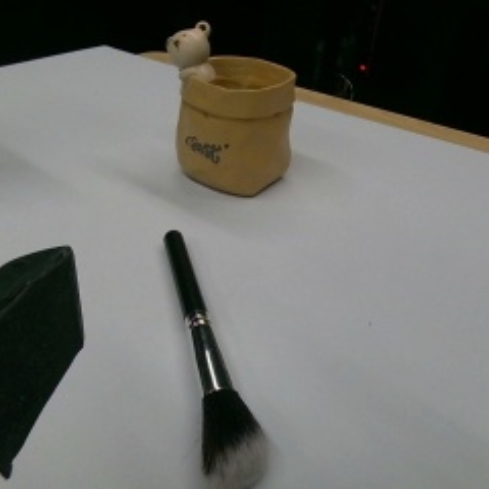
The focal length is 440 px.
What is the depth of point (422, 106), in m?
1.64
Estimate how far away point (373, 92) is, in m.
1.93
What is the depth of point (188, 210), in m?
0.30
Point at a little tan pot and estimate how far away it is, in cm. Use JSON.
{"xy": [237, 106], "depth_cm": 27.5}
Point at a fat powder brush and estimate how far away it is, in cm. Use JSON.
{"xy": [233, 439], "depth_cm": 15.0}
